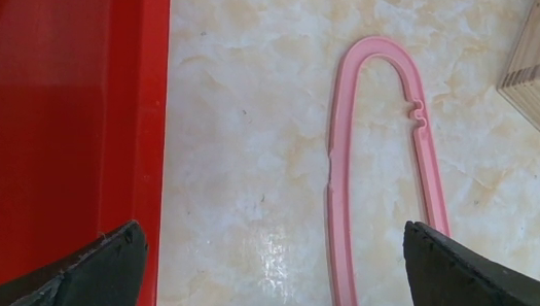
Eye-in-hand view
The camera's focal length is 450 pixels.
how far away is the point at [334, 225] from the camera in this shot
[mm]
About 326 mm.
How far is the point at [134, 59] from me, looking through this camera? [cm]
Close to 21.1 cm.
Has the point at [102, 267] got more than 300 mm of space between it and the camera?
nope
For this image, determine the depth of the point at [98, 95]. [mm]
The point at [98, 95] sits about 267 mm away.
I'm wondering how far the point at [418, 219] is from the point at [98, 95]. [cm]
Estimated: 26.1 cm.
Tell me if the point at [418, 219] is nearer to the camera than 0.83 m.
yep
